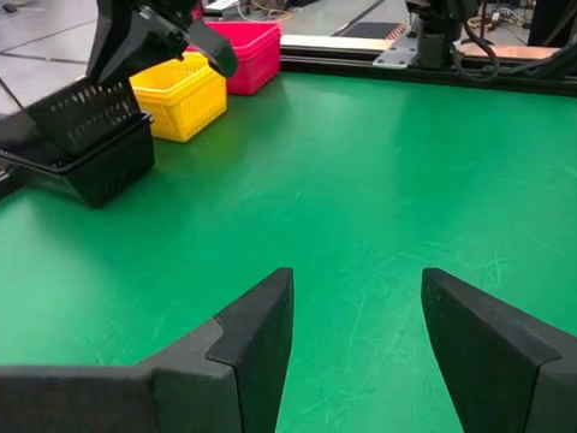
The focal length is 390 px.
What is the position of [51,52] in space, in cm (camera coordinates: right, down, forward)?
(-246.4, -171.0, 423.6)

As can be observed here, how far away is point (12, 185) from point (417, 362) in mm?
459

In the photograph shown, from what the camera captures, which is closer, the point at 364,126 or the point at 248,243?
the point at 248,243

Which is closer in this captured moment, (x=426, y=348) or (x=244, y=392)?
(x=244, y=392)

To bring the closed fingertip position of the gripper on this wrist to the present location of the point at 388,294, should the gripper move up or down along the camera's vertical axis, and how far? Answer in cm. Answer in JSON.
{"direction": "down", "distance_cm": 3.4}

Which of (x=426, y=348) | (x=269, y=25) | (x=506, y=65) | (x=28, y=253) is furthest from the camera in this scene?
(x=269, y=25)

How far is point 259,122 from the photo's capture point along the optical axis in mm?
500

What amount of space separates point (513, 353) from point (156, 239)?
1.079 feet

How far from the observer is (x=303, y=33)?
3735mm

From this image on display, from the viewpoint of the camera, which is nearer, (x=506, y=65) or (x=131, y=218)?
(x=131, y=218)

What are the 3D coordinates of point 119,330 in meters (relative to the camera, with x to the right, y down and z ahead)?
(-0.118, 0.080, 0.280)

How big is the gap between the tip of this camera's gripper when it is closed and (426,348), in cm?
15.2

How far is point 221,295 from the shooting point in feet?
0.954

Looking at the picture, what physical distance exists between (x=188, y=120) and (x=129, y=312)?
0.257m

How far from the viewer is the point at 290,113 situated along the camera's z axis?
507mm

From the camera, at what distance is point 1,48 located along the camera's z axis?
14.029 feet

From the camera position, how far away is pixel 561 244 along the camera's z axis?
276mm

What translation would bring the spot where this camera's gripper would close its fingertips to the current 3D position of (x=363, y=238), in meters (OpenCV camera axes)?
(0.043, -0.002, 0.205)

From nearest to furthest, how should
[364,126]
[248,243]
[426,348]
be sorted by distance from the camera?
[426,348] → [248,243] → [364,126]

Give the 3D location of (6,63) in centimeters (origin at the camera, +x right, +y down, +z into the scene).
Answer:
(-281.1, -153.5, 410.3)

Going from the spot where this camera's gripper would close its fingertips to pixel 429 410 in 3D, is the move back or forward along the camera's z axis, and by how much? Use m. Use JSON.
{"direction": "forward", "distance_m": 0.095}

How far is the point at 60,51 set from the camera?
4229 millimetres

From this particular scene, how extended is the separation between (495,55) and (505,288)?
1.257ft

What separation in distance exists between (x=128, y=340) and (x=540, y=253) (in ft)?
0.987

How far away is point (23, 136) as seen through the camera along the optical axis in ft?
1.481

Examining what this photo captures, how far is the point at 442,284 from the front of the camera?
8.8cm

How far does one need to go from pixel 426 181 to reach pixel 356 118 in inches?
5.84
